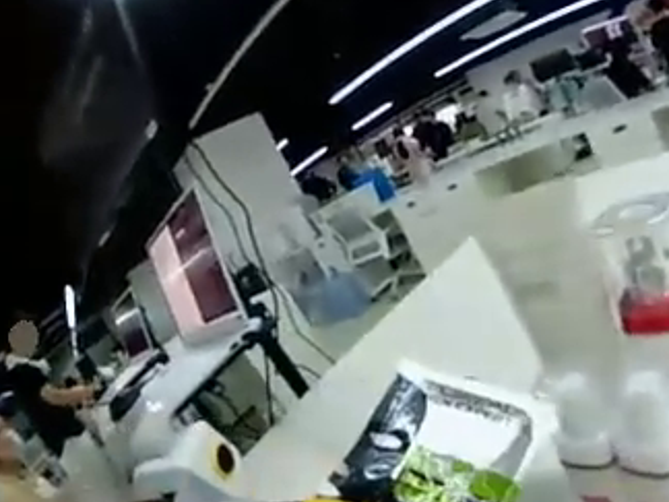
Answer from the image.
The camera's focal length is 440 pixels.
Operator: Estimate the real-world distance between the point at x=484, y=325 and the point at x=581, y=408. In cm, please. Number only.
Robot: 38.9
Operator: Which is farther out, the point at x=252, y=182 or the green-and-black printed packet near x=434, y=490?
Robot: point at x=252, y=182
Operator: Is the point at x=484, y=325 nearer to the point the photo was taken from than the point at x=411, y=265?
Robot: yes
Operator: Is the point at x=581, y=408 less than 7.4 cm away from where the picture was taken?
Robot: no
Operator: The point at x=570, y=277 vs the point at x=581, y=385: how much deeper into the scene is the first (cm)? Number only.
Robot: 3.1
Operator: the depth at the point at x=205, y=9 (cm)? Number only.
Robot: 291.5
